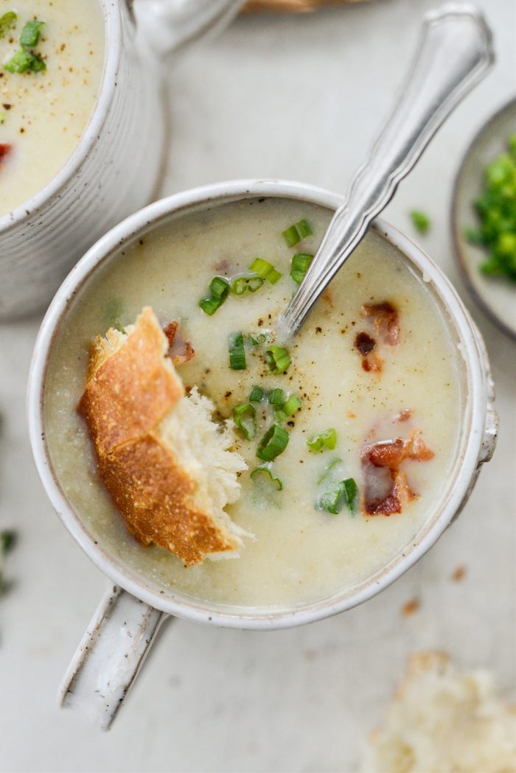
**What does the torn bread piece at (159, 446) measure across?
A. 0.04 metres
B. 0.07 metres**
A

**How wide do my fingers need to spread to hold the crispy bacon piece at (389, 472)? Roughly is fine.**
0.02 metres

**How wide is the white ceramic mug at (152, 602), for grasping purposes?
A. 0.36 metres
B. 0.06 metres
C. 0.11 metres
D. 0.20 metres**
C

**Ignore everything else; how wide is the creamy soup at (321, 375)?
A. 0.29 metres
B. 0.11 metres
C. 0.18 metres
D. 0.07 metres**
B

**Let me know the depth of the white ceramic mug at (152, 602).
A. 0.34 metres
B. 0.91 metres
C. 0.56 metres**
A

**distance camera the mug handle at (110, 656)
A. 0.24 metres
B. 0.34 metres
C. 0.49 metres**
B

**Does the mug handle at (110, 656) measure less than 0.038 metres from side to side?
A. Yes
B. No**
A

